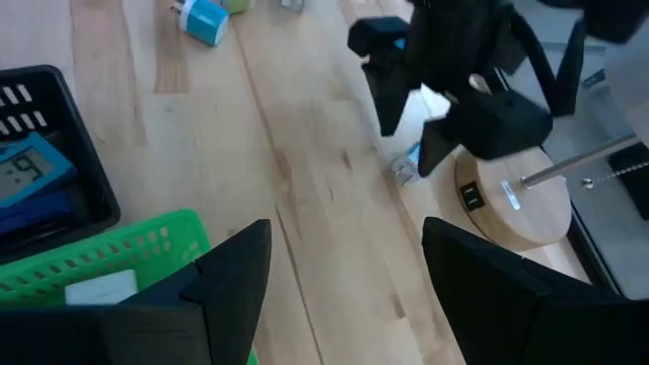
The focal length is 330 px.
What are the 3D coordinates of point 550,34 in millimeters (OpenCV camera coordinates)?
(1824, -1163, 2631)

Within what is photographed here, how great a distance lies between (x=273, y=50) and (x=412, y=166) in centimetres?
18.8

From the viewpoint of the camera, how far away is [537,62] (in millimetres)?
234

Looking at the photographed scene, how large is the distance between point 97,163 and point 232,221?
10.3 cm

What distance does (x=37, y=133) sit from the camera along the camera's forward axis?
0.217 meters

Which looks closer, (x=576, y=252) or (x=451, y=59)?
(x=451, y=59)

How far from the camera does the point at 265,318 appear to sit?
24.5cm

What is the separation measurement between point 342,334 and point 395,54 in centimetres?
23.1

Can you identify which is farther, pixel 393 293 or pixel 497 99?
pixel 393 293

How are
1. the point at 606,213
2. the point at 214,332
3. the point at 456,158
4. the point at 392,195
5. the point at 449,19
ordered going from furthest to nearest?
the point at 606,213
the point at 456,158
the point at 392,195
the point at 449,19
the point at 214,332

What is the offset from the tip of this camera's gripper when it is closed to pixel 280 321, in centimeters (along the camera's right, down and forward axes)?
(-4.3, 8.8, 13.9)

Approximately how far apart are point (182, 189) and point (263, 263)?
0.619ft

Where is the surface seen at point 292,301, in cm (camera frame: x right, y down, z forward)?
(-2.4, 9.5, 25.7)

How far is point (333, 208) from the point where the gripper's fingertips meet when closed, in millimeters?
194

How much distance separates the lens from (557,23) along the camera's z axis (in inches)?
104.59

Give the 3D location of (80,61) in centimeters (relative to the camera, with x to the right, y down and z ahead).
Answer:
(-19.6, -9.6, 26.5)

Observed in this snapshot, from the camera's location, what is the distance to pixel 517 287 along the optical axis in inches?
2.50

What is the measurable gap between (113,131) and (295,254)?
17.3cm

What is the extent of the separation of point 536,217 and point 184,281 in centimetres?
38.8

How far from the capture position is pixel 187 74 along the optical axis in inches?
11.73

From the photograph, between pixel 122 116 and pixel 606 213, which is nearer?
pixel 122 116

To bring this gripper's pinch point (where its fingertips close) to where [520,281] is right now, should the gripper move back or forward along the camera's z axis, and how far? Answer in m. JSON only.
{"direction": "back", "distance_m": 0.045}

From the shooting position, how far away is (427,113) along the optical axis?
0.404m

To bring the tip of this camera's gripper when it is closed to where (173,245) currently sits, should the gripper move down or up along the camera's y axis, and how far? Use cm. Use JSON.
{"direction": "down", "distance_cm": 2.6}

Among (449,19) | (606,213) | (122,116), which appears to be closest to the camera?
(449,19)

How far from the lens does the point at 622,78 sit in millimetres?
226

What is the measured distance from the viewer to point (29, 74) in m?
0.197
